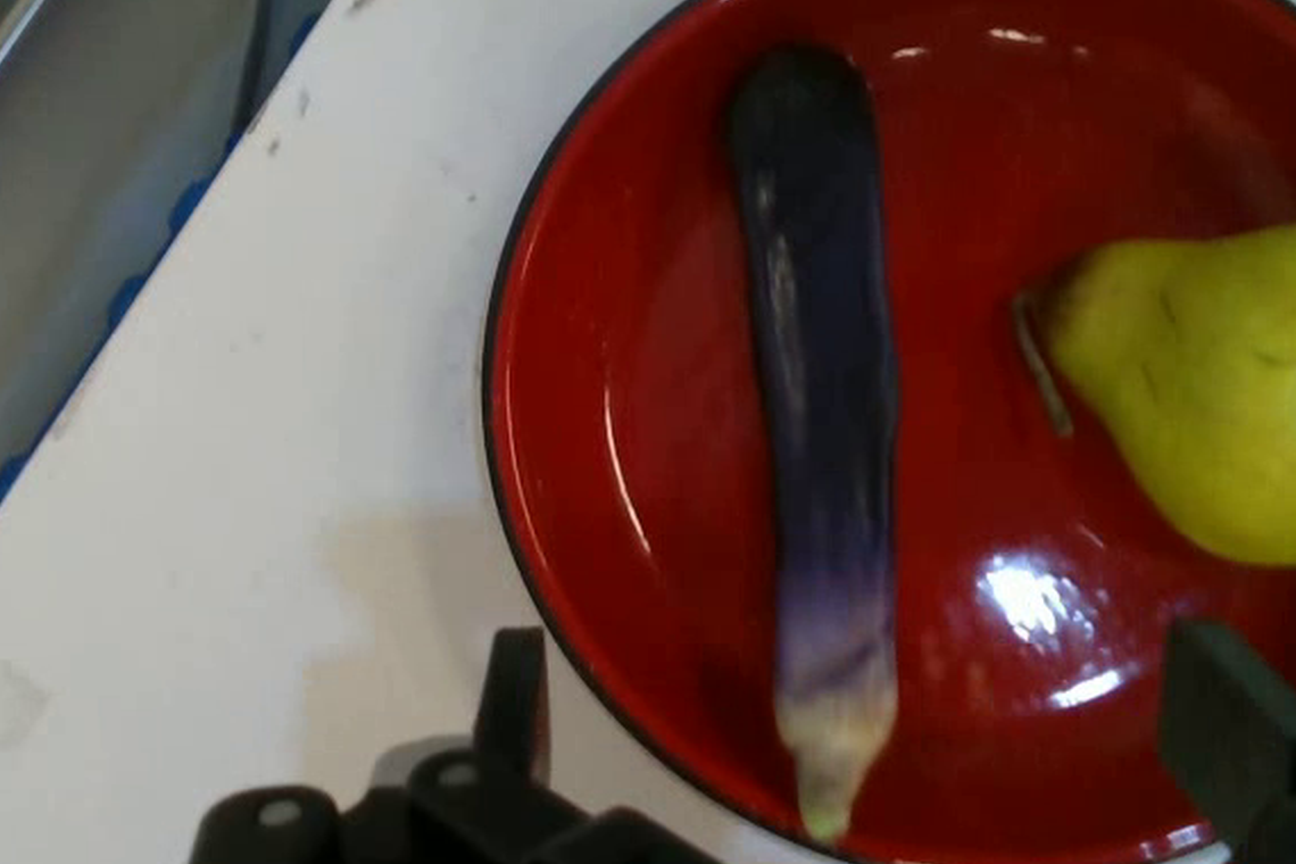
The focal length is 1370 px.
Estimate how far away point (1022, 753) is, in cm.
35.4
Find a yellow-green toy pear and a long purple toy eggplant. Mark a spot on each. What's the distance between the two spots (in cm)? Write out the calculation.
Yellow-green toy pear: pixel (1206, 392), depth ≈ 30.8 cm
Long purple toy eggplant: pixel (821, 337), depth ≈ 34.7 cm
Difference across the image ≈ 8.0 cm
Depth difference = 34.7 − 30.8 = 3.9 cm
Distance = √(difference across the image² + depth difference²) = √(8.0² + 3.9²) = 8.9 cm
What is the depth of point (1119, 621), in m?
0.359
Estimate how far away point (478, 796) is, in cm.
12.3
